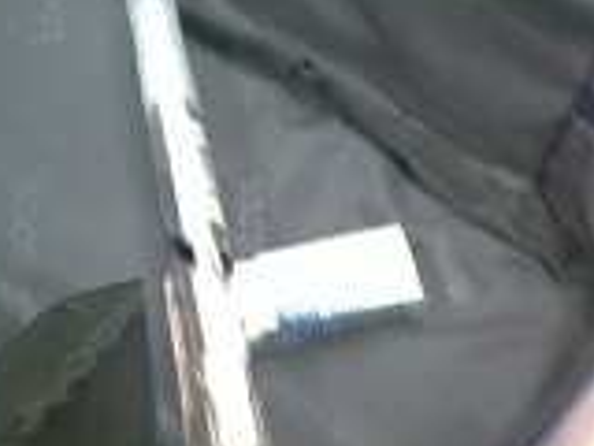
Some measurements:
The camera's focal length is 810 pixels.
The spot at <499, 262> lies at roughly 0.18 meters from the camera.
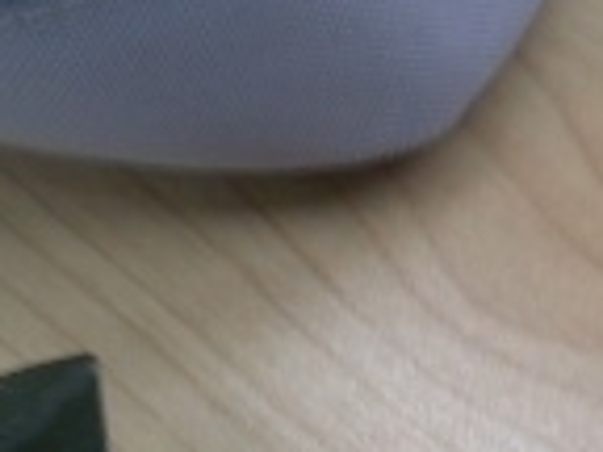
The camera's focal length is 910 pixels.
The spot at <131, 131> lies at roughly 0.10 meters from the camera.
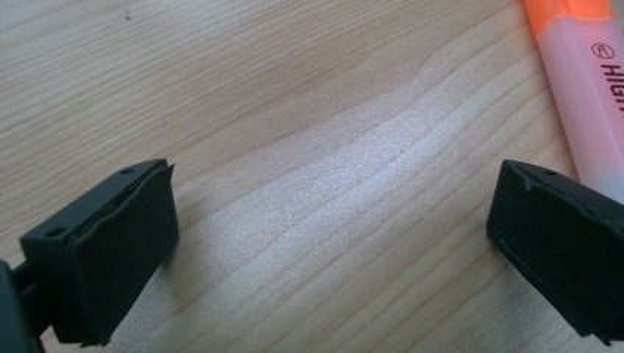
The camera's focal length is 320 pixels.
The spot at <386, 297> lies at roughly 0.09 meters from the camera.
